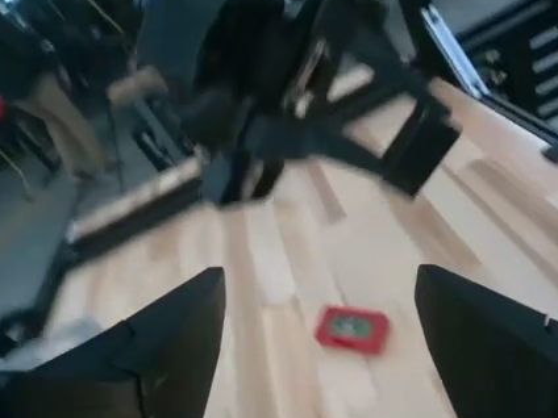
(1) In the end effector's frame, what is the left/right and up/down move toward the red clock at (353, 329)?
Solution: 5.0 centimeters to the right / 18.0 centimeters down
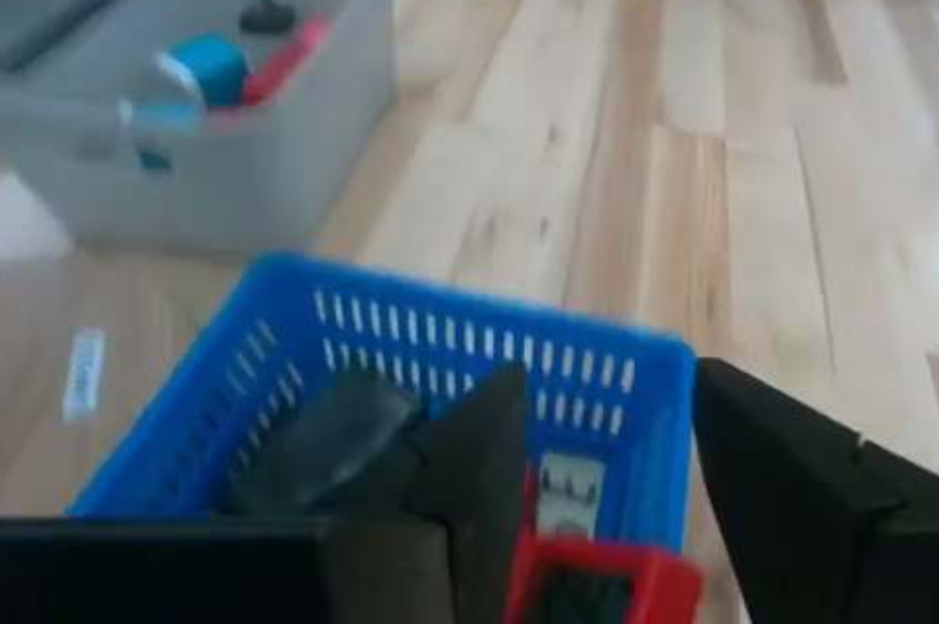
(2) In the end effector's frame, what is the left/right and up/down move toward the white bin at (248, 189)?
Solution: 13.8 centimeters to the left / 0.1 centimeters up
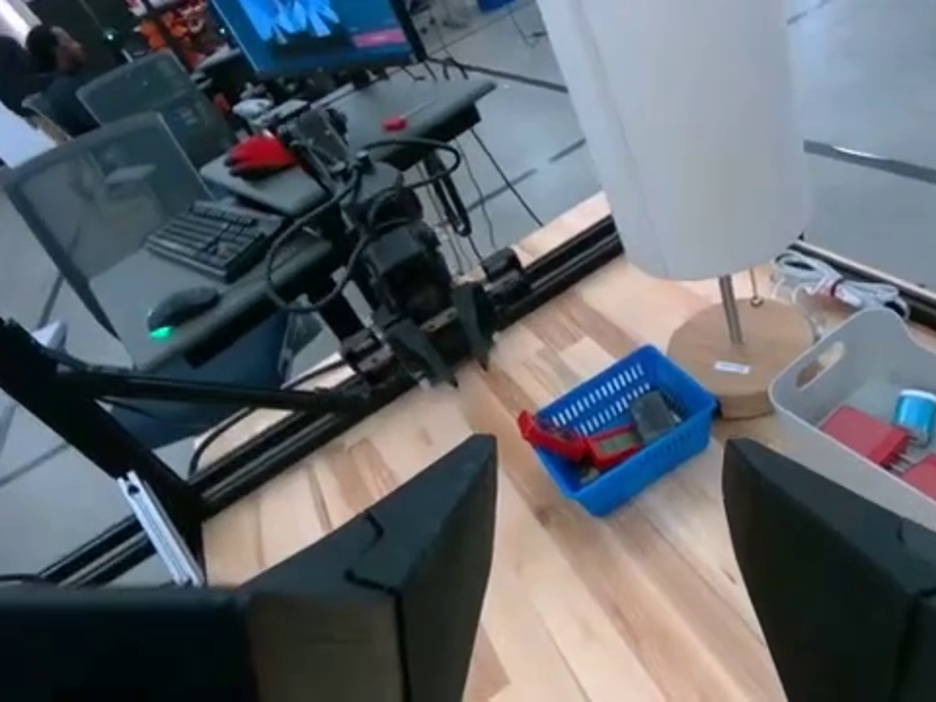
(3) In the end effector's frame, what is the left/right and up/down move toward the red plug block at (935, 476)?
Solution: 26.5 centimeters to the right / 18.7 centimeters down
